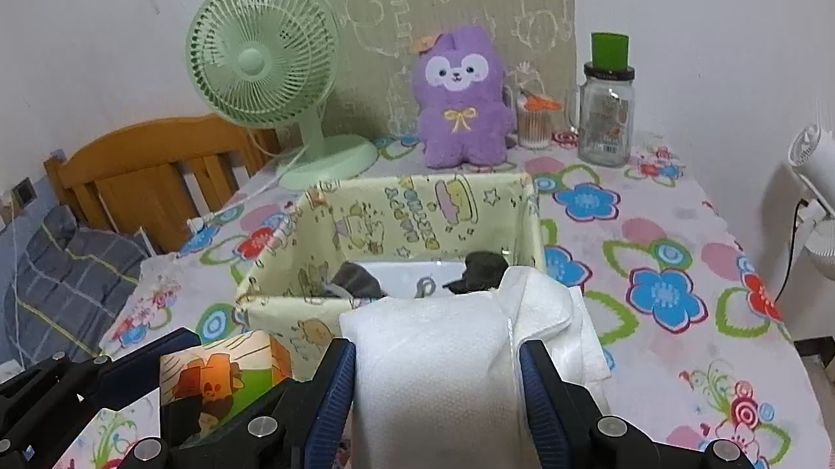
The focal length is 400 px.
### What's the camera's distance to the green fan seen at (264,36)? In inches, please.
The distance between the lens and the green fan seen at (264,36) is 15.8 in.

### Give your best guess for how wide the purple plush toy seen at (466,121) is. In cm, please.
From the image, the width of the purple plush toy seen at (466,121) is estimated at 12.0 cm.

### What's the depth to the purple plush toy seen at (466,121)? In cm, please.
The estimated depth of the purple plush toy seen at (466,121) from the camera is 53.1 cm.

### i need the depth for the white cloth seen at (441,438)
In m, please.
The range from the camera to the white cloth seen at (441,438) is 0.106 m.

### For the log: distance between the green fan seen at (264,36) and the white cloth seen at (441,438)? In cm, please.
The straight-line distance between the green fan seen at (264,36) and the white cloth seen at (441,438) is 47.6 cm.

